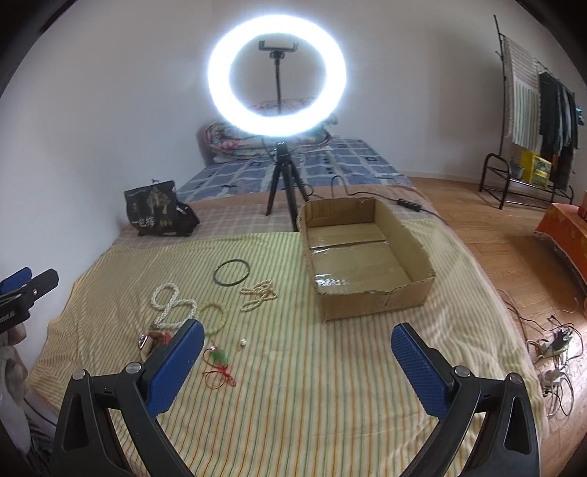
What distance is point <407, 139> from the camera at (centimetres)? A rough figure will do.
About 148 centimetres.

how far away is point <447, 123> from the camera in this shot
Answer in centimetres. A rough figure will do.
About 130 centimetres.

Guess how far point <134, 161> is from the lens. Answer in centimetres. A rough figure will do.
About 64 centimetres.

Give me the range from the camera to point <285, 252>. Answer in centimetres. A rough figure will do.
About 43 centimetres.

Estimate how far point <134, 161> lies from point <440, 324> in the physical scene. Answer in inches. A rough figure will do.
About 39 inches.

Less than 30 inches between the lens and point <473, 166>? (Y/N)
N.

